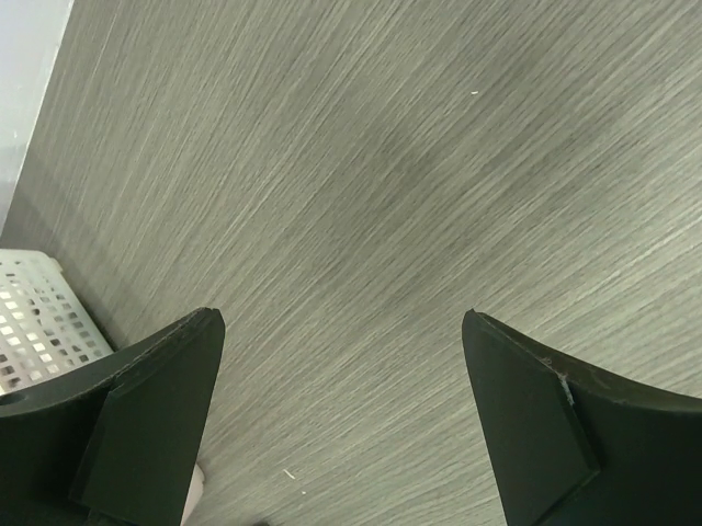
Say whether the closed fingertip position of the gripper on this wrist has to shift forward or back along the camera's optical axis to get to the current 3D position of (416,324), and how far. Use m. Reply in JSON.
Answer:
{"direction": "forward", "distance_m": 0.098}

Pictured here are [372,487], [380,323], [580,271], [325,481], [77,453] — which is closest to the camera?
[77,453]

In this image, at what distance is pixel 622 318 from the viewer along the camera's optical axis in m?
0.196

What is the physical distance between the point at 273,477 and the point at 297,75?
0.297m

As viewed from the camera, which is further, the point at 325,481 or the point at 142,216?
the point at 142,216

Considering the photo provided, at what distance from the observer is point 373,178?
237 mm

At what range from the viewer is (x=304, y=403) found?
1.002 ft

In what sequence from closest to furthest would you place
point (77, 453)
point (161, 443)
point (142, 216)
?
point (77, 453)
point (161, 443)
point (142, 216)

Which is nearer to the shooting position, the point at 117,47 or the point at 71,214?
the point at 117,47

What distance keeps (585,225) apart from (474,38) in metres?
0.099

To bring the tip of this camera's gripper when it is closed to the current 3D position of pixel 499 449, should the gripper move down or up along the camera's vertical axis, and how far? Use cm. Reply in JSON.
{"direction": "down", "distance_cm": 3.1}

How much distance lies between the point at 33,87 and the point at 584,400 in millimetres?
441

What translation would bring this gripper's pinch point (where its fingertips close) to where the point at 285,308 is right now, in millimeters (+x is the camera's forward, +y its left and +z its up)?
(142, 41, -11)

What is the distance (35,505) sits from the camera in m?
0.063

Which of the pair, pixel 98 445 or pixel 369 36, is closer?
pixel 98 445

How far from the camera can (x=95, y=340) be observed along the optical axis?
15.15 inches

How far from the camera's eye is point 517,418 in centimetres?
10.3

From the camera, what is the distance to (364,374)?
10.76 inches

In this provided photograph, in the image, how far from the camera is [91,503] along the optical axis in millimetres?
73

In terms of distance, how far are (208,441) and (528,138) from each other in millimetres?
342

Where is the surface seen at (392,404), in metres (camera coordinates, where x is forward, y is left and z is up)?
(0.270, -0.025, -0.088)

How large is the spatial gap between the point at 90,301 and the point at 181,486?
356 mm

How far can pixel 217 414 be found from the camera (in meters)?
0.356

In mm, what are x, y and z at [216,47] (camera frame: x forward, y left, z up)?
(264, 84, 135)

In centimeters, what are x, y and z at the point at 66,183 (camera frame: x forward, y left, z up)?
(37.5, 25.1, 7.2)

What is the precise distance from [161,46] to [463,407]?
0.299 m

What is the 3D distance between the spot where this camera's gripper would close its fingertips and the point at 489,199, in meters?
0.106
